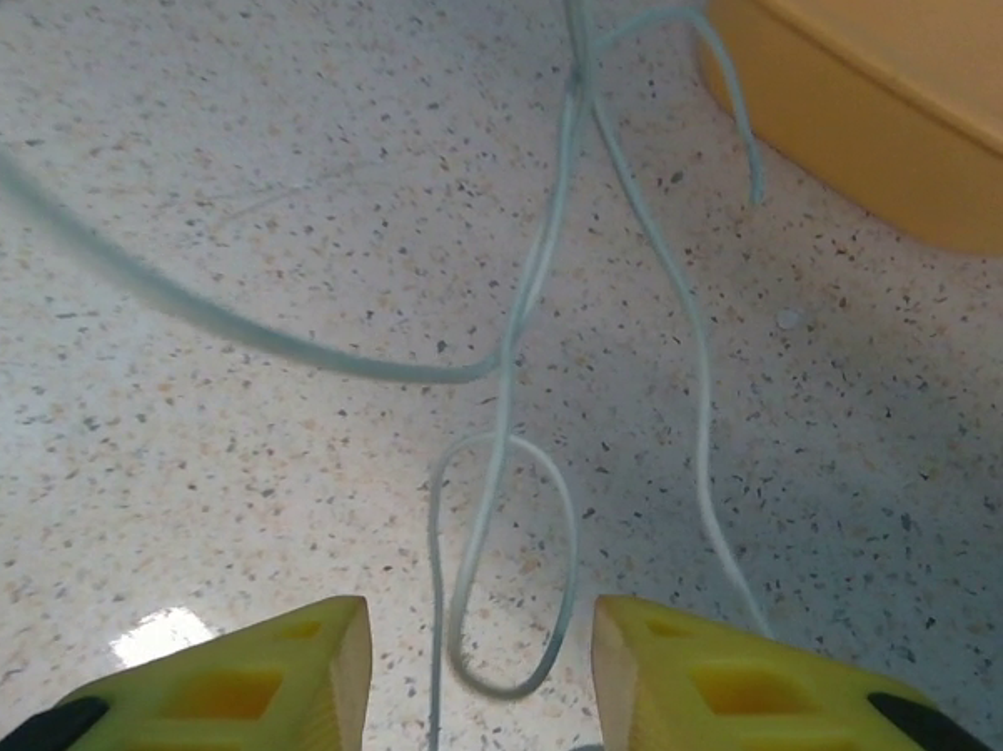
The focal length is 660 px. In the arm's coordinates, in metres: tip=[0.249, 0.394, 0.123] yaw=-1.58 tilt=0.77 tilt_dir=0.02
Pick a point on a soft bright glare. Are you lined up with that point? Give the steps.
Soft bright glare: at (162, 631)
Spot straight below the gripper: (493, 612)
Gap right in the picture ≈ -0.102 m
Gap up in the picture ≈ -0.005 m
Picture right, in the arm's axes = (cos(yaw), sin(yaw)) = (cos(-1.58), sin(-1.58)) = (-0.009, -1.000)
Picture up, in the arm's axes = (-sin(yaw), cos(yaw)) = (1.000, -0.009)
Move = gap right * picture right + gap up * picture up = -0.102 * (-0.009, -1.000) + (-0.005) * (1.000, -0.009) = (-0.004, 0.102) m
New position = tip + move = (0.249, 0.394) + (-0.004, 0.102) = (0.245, 0.496) m
Length of the move = sqrt((-0.004)^2 + 0.102^2) = 0.102 m
Lined up (within 0.02 m)? 0.102 >= 0.02, so no
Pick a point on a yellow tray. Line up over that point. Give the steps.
Yellow tray: at (871, 79)
Spot straight below the gripper: (493, 612)
Gap right in the picture ≈ 0.106 m
Gap up in the picture ≈ 0.135 m
Picture right, in the arm's axes = (cos(yaw), sin(yaw)) = (cos(-1.58), sin(-1.58)) = (-0.009, -1.000)
Picture up, in the arm's axes = (-sin(yaw), cos(yaw)) = (1.000, -0.009)
Move = gap right * picture right + gap up * picture up = 0.106 * (-0.009, -1.000) + 0.135 * (1.000, -0.009) = (0.134, -0.107) m
New position = tip + move = (0.249, 0.394) + (0.134, -0.107) = (0.383, 0.287) m
Length of the move = sqrt(0.134^2 + (-0.107)^2) = 0.171 m
Lined up already (within 0.02 m)? 0.171 >= 0.02, so no
